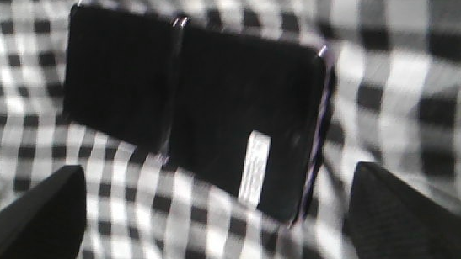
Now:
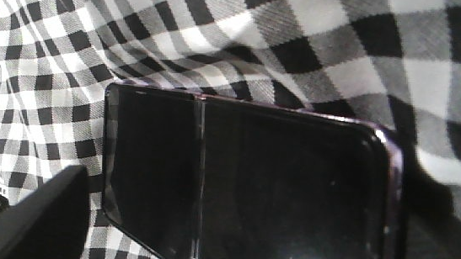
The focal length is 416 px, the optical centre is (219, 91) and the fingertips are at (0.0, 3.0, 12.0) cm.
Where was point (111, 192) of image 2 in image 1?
[73, 97]
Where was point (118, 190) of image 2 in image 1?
[83, 93]
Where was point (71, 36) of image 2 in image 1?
out of view
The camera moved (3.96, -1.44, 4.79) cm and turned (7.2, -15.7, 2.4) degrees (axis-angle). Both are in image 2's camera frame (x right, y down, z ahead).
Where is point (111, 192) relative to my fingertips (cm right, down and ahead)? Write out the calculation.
In image 1: (73, 97)
Lens distortion: small
Without the rotation = (73, 97) rotated by (-7.2, 15.7, -2.4) degrees = (193, 152)
Disparity in x = 193 − 111 = 82 px
Pixels from centre = 193 − 219 = -26 px
Depth = (focal length × move right − pixels from centre × move ahead) / disparity = (416 × 3.96 − (-26) × 4.79) / 82 = (1647.36 − (-124.54)) / 82 = 1771.9 / 82 = 21.6 cm
Right of the camera = (x − centre x) × depth / focal length = (111 − 219) × 21.6 / 416 = -5.6 cm
Down from the camera = (y − centre y) × depth / focal length = (192 − 91) × 21.6 / 416 = 5.2 cm
From the fingertips = (right, down, depth) − fingertips = (-5.6, 5.2, 21.6) − (0.0, 3.0, 12.0) = (-5.6, 2.2, 9.6) cm
Is that point where the fingertips would close? no
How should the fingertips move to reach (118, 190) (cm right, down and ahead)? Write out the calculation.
In image 1: (83, 93)
Lens distortion: small
Without the rotation = (83, 93) rotated by (-7.2, 15.7, -2.4) degrees = (202, 148)
Disparity in x = 202 − 118 = 84 px
Pixels from centre = 202 − 219 = -17 px
Depth = (focal length × move right − pixels from centre × move ahead) / disparity = (416 × 3.96 − (-17) × 4.79) / 84 = (1647.36 − (-81.43)) / 84 = 1728.79 / 84 = 20.6 cm
Right of the camera = (x − centre x) × depth / focal length = (118 − 219) × 20.6 / 416 = -5.0 cm
Down from the camera = (y − centre y) × depth / focal length = (190 − 91) × 20.6 / 416 = 4.9 cm
From the fingertips = (right, down, depth) − fingertips = (-5.0, 4.9, 20.6) − (0.0, 3.0, 12.0) = (-5.0, 1.9, 8.6) cm
Is that point where the fingertips would close? no
